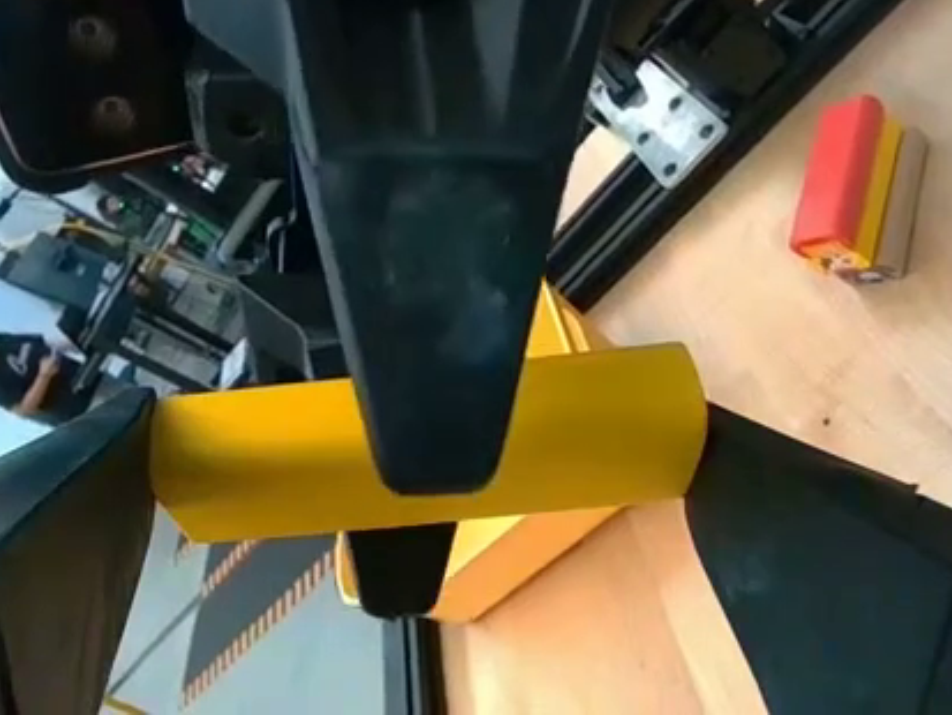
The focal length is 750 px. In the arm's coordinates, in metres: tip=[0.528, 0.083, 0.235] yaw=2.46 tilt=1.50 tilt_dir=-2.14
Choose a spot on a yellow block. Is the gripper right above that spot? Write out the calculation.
Yellow block: at (593, 439)
Where the gripper would land: (437, 437)
Offset right in the picture ≈ 0.015 m
Offset up in the picture ≈ -0.006 m
Picture right, in the arm's axes = (cos(yaw), sin(yaw)) = (cos(2.46), sin(2.46)) = (-0.777, 0.630)
Picture up, in the arm's axes = (-sin(yaw), cos(yaw)) = (-0.630, -0.777)
Move = offset right × picture right + offset up × picture up = 0.015 × (-0.777, 0.630) + (-0.006) × (-0.630, -0.777) = (-0.008, 0.014) m
Target = tip + move = (0.528, 0.083) + (-0.008, 0.014) = (0.520, 0.097) m
Distance to move = √((-0.008)² + 0.014²) = 0.016 m
Lined up (within 0.02 m)? 0.016 < 0.02, so yes
